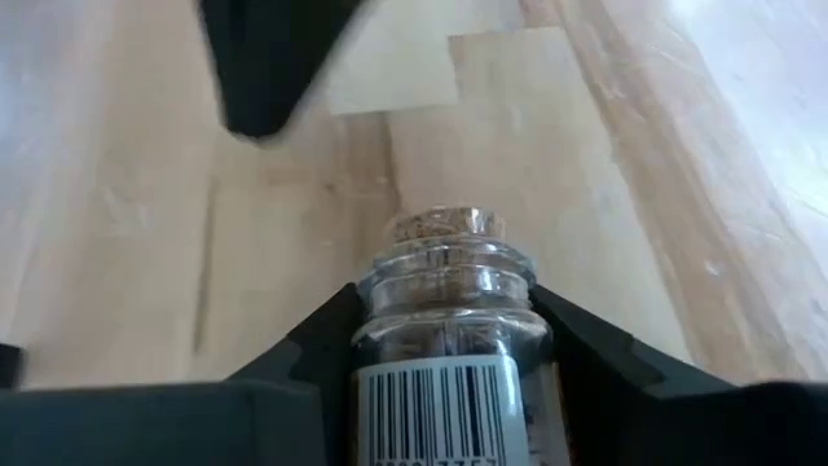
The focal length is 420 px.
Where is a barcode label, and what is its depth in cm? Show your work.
Location: (441, 405)
Endpoints: (359, 410), (522, 410)
Size in the image = 522 − 359 = 163 px
Real size ≈ 2.6 cm
Depth = focal length × real size / size in the image = 420 × 2.6 / 163 = 6.7 cm
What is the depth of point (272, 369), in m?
0.065
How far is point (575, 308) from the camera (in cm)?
8.8
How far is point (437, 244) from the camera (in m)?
0.081
